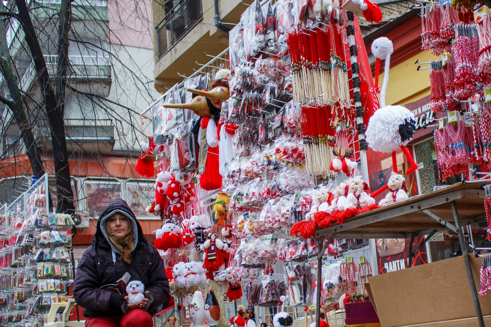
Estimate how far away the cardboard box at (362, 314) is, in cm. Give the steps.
Endpoints: (345, 321), (378, 318)
True span ≈ 22.1 cm
Apparent span = √((378 − 345)² + (321 − 318)²) = 33 px
Focal length ≈ 540 px
Depth = focal length × true span / apparent span = 540 × 22.1 / 33 = 361.6 cm
